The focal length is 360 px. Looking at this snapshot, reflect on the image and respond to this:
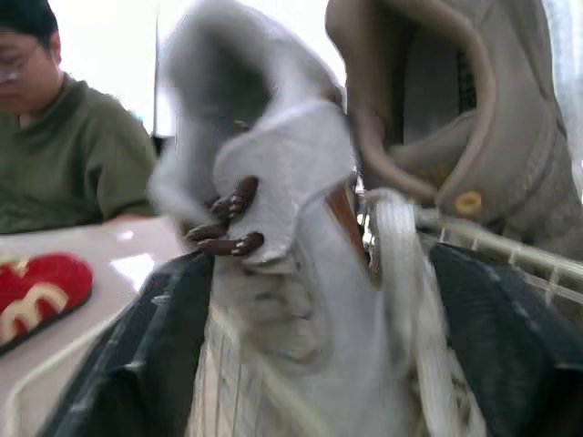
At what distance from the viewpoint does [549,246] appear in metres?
0.103

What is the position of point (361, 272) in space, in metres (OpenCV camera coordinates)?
(0.020, 0.015, 0.100)

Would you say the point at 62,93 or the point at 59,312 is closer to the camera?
the point at 59,312

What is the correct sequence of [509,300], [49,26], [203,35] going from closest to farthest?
[509,300] → [203,35] → [49,26]

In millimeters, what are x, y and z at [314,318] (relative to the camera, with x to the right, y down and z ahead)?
(7, 27, 97)

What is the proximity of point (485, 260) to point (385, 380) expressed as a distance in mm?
46

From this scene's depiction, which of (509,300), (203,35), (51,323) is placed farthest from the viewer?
(51,323)

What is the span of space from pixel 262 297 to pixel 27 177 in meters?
0.950

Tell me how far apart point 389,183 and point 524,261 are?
1.85 inches

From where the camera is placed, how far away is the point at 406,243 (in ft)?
0.343

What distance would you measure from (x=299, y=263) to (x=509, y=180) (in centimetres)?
6.4

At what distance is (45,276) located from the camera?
31.8 cm

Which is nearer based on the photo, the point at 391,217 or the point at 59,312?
the point at 391,217

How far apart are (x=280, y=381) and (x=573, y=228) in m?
0.098

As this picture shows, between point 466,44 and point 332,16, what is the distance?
0.158ft

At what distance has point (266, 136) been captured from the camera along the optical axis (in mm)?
89

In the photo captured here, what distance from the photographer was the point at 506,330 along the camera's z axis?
6.6 centimetres

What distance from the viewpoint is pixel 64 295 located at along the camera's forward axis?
322mm

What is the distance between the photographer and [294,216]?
0.089m

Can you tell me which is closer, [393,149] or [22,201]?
[393,149]

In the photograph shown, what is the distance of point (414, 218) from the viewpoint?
109 millimetres

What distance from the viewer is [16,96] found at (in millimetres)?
765

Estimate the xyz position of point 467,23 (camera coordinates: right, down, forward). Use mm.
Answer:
(52, -58, 103)
